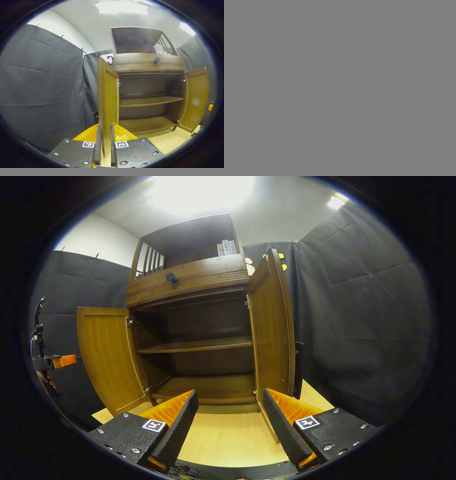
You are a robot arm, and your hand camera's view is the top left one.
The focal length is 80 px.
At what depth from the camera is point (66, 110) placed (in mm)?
835

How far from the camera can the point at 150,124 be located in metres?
0.57

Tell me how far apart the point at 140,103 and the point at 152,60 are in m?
0.37

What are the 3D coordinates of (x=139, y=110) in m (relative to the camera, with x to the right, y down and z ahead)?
(0.327, 0.353, 0.788)

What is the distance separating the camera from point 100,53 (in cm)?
137.0

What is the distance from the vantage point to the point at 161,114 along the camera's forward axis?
0.74 metres

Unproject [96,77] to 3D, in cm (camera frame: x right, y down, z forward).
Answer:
(-28.4, -13.3, 132.6)

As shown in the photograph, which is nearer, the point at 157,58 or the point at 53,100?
the point at 157,58

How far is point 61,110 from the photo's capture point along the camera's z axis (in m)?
0.74

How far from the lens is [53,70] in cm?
73.0

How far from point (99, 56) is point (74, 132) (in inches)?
63.05

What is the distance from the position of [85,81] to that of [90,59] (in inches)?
20.23

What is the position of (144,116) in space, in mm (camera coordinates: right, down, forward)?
(408, 440, 771)

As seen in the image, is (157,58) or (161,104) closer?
(157,58)

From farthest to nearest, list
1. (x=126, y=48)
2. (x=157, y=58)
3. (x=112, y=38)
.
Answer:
1. (x=126, y=48)
2. (x=112, y=38)
3. (x=157, y=58)

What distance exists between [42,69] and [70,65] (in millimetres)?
542

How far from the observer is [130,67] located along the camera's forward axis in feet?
1.60

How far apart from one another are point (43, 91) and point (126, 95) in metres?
0.94

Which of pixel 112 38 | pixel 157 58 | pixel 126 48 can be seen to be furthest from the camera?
pixel 126 48

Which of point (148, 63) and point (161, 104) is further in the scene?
point (161, 104)

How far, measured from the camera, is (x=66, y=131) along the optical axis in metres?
0.70

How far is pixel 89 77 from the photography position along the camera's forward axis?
1343 mm

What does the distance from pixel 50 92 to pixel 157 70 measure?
3.538 ft
